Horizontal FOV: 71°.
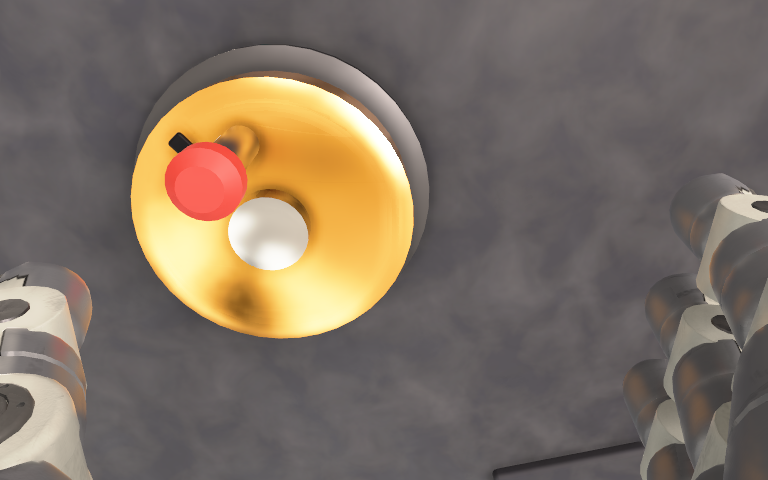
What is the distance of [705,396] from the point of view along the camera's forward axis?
0.370 ft

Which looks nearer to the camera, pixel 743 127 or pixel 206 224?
pixel 206 224

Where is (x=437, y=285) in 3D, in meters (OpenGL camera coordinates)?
(0.039, -0.033, -0.391)

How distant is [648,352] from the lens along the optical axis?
420mm

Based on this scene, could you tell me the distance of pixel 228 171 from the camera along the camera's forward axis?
22.1 centimetres

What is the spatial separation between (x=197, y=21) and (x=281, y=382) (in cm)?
26.3

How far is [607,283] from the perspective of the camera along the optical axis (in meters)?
0.394

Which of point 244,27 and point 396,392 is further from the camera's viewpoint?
point 396,392

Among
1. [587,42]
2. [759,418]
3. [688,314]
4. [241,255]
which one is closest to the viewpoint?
[759,418]

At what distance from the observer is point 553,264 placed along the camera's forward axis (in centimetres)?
38.6

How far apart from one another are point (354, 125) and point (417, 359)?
202 millimetres

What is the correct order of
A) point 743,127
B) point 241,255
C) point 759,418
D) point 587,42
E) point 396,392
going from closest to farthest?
point 759,418
point 241,255
point 587,42
point 743,127
point 396,392

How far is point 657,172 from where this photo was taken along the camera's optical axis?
36.0 cm

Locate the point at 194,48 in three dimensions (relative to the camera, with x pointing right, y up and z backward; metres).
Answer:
(-0.112, 0.114, -0.322)

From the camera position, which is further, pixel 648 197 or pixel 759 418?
pixel 648 197

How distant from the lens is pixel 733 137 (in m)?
0.352

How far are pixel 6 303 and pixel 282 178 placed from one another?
0.606ft

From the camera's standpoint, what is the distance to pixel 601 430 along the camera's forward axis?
451 millimetres

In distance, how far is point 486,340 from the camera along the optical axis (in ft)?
1.350

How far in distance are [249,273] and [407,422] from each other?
200 millimetres

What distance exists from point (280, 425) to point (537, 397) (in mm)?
209

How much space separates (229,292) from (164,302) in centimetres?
9.0

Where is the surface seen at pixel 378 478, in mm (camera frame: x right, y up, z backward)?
(-5, -205, -467)
